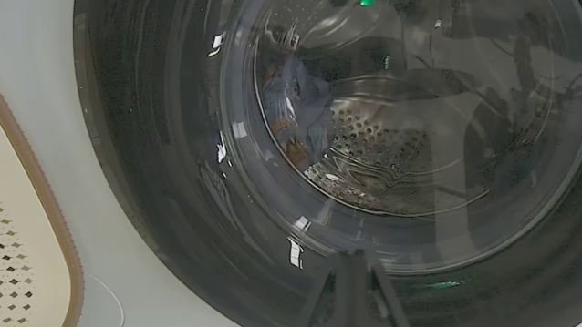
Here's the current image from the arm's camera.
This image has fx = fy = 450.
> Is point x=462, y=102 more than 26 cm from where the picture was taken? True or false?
true
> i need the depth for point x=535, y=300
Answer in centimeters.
33.9 cm
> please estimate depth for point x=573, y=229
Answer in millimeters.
318 mm
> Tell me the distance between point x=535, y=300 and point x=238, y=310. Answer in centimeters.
25.2 cm
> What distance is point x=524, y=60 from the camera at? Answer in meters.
0.315 m
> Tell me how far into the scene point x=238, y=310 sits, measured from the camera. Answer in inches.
15.1 in
